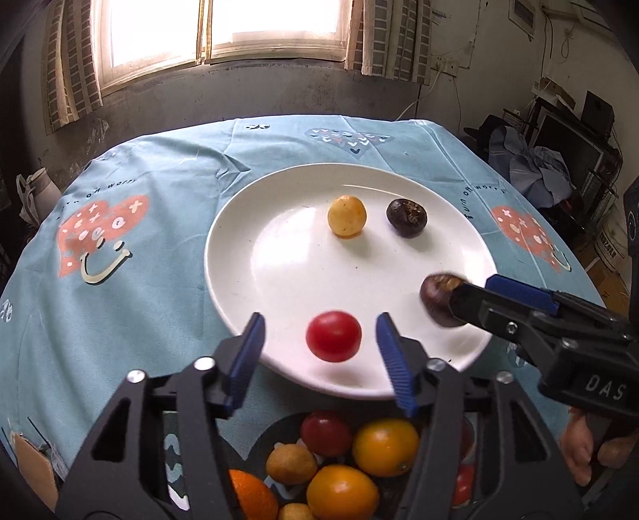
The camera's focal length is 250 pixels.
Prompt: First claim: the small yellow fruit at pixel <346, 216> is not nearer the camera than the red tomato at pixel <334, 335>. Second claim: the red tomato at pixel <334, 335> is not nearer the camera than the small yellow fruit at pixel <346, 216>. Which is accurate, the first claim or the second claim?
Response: the first claim

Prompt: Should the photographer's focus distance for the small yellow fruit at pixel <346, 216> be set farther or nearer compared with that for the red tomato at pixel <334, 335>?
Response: farther

